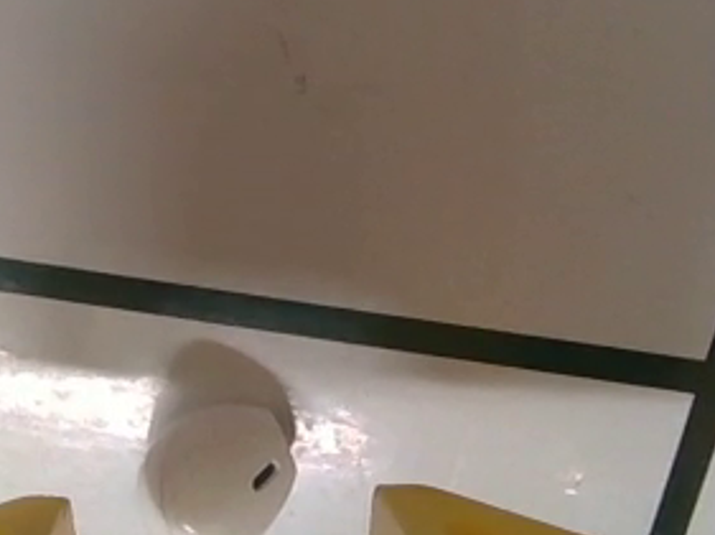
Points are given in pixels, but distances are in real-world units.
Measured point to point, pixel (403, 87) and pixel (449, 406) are 3.6 centimetres apart.
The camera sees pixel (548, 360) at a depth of 11.2 centimetres.
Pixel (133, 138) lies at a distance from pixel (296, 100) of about 1.7 centimetres.
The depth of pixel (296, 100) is 9.9 centimetres.
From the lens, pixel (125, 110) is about 9.8 centimetres away.
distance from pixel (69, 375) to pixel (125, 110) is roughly 3.1 centimetres
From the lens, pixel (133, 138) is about 9.9 centimetres away.
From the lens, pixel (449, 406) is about 11.4 centimetres away.
